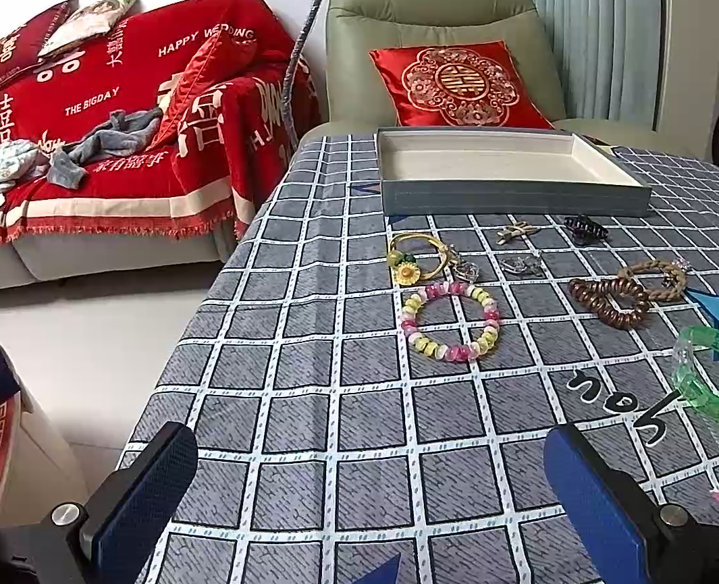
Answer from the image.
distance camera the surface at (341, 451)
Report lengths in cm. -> 19.2
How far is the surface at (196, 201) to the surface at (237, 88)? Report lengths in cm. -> 29.3
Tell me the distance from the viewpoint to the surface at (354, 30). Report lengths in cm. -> 111.2
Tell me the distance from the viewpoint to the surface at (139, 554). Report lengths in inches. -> 2.7
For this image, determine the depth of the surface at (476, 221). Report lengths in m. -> 0.372
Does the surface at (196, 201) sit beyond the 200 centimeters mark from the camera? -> no
